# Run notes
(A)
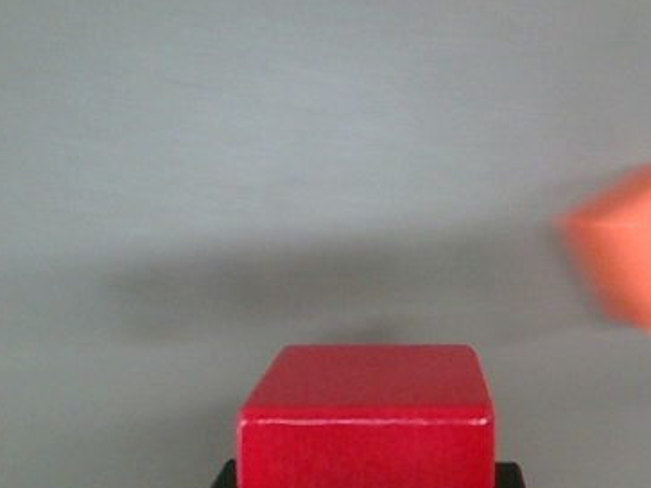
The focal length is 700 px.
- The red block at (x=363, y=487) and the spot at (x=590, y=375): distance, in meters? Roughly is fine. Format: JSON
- {"answer_m": 0.18}
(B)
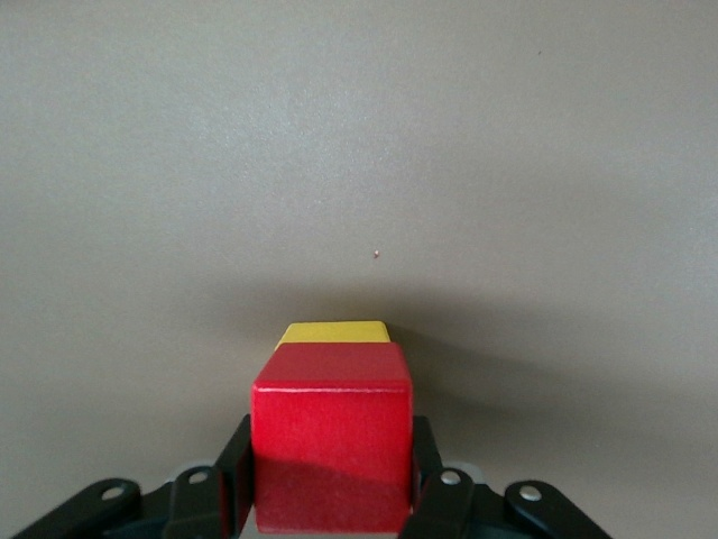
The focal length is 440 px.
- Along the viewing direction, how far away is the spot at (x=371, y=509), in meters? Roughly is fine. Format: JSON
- {"answer_m": 0.14}
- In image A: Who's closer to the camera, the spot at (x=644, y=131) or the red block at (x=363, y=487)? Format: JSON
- {"answer": "red block at (x=363, y=487)"}
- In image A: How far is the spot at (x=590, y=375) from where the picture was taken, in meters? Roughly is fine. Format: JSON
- {"answer_m": 0.28}
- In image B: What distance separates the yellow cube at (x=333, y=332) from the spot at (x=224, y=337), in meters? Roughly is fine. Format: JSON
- {"answer_m": 0.06}
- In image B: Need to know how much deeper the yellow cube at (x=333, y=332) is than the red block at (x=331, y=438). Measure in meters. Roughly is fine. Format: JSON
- {"answer_m": 0.07}
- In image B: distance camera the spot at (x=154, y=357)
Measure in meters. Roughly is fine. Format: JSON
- {"answer_m": 0.23}
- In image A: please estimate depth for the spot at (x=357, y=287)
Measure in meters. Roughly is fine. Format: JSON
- {"answer_m": 0.28}
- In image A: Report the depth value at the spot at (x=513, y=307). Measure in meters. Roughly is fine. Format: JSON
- {"answer_m": 0.28}
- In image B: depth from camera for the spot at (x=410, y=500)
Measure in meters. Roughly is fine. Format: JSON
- {"answer_m": 0.14}
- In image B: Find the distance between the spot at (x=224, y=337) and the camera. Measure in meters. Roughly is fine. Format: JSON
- {"answer_m": 0.23}
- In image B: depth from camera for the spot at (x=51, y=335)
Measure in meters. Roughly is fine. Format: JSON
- {"answer_m": 0.22}
